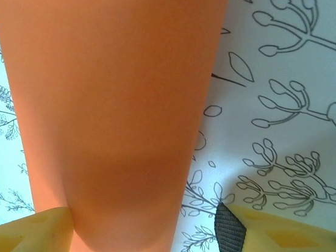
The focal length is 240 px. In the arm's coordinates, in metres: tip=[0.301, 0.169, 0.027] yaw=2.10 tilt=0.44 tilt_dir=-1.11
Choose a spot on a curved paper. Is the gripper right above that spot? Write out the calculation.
Curved paper: at (110, 89)
Spot straight below the gripper: (145, 216)
Error right in the picture ≈ -0.005 m
Error up in the picture ≈ 0.053 m
Picture right, in the arm's axes = (cos(yaw), sin(yaw)) = (cos(2.10), sin(2.10)) = (-0.505, 0.863)
Picture up, in the arm's axes = (-sin(yaw), cos(yaw)) = (-0.863, -0.505)
Move = error right × picture right + error up × picture up = -0.005 × (-0.505, 0.863) + 0.053 × (-0.863, -0.505) = (-0.043, -0.031) m
Target = tip + move = (0.301, 0.169) + (-0.043, -0.031) = (0.258, 0.138) m
Length of the move = √((-0.043)² + (-0.031)²) = 0.053 m
Lined up (within 0.02 m)? 0.053 ≥ 0.02, so no
